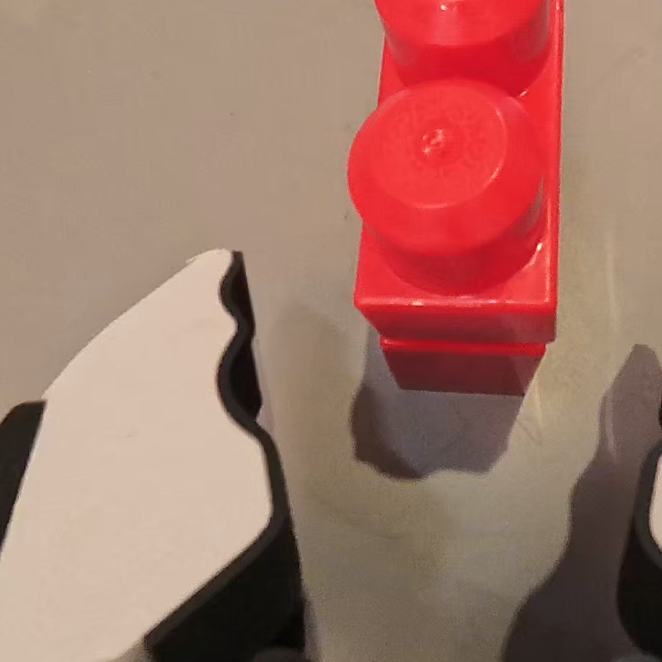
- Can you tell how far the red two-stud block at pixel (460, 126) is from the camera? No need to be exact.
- 87 mm.
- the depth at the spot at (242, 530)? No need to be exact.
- 75 mm.
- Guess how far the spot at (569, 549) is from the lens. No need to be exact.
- 146 mm.
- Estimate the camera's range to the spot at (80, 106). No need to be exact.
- 200 mm.
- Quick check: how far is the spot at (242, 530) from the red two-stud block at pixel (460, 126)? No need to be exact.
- 55 mm.
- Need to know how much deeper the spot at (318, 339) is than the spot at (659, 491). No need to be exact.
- 98 mm.
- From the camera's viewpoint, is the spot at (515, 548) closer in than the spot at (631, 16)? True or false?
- True.
